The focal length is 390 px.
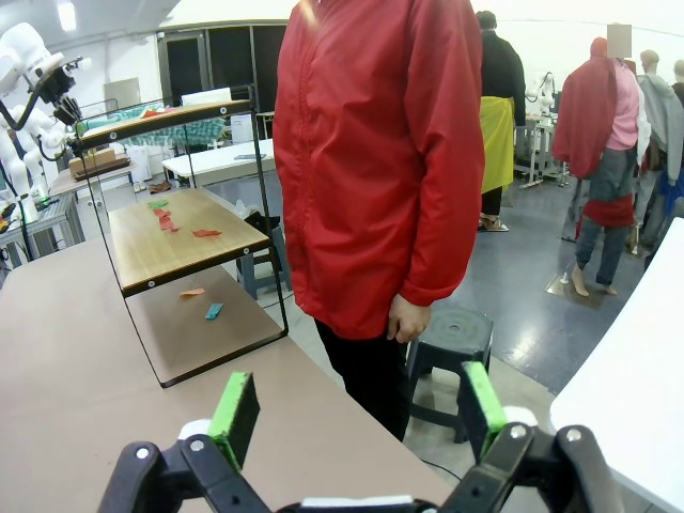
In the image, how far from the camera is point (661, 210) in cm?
216.4

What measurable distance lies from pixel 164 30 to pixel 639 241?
709.9 cm

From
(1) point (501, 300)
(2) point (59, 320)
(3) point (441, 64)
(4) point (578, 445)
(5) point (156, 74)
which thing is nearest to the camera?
(4) point (578, 445)

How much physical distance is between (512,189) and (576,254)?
2140 mm

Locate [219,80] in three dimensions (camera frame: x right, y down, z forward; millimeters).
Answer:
(-2297, -3494, 6375)

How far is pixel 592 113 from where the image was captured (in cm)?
158.8

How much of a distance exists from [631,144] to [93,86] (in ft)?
22.151

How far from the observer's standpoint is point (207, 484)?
0.262 ft

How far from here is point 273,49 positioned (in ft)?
22.104

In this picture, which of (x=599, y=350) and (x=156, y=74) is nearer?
(x=599, y=350)

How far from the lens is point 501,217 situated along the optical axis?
3.195 metres

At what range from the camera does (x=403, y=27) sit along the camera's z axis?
472mm

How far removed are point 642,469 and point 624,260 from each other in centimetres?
274.5

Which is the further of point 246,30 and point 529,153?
point 246,30

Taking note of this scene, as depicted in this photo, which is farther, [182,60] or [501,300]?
[182,60]

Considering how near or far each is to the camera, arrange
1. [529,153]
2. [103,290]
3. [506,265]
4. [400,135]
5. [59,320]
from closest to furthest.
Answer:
[400,135] < [59,320] < [103,290] < [506,265] < [529,153]

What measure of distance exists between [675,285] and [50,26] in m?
6.133

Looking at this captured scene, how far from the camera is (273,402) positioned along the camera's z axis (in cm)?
46.1

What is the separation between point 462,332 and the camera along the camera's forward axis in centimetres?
124.0

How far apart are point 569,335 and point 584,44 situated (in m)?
4.955

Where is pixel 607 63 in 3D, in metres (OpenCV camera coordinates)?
(1.409, -1.083, 1.486)

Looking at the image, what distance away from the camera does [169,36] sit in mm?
5368

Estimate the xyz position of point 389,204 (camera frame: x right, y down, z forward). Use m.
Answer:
(0.073, -0.098, 0.591)
